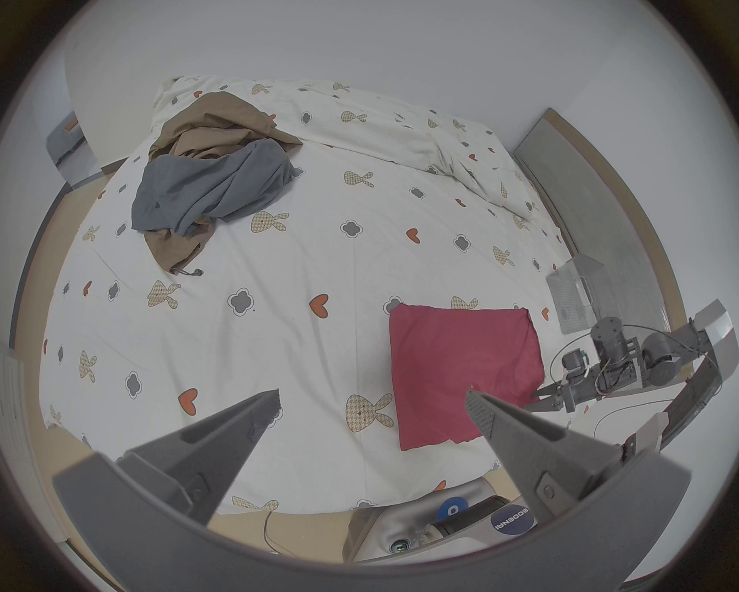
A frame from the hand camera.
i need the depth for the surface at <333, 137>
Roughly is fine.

approximately 21 inches

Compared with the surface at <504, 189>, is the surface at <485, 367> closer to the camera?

yes

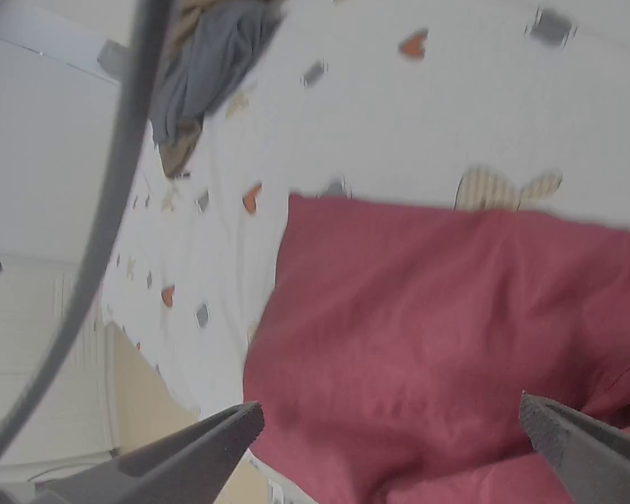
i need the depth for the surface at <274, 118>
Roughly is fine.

approximately 16 inches

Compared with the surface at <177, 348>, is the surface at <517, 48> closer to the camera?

yes

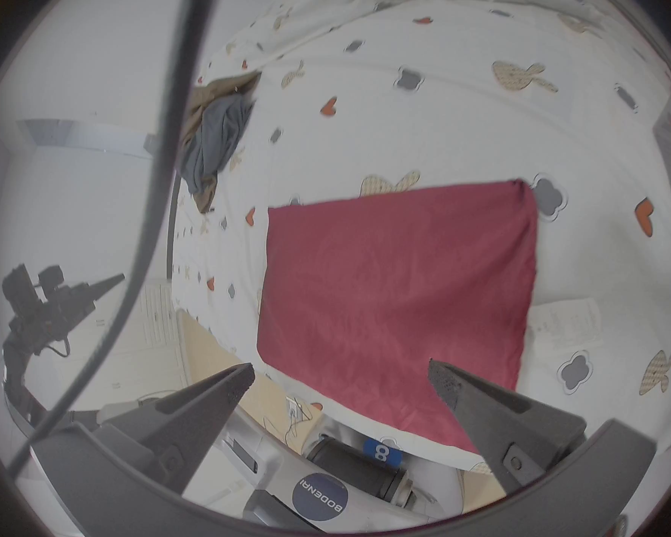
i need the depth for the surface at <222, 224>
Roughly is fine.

approximately 19 inches

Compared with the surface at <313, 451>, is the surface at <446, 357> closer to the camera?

yes

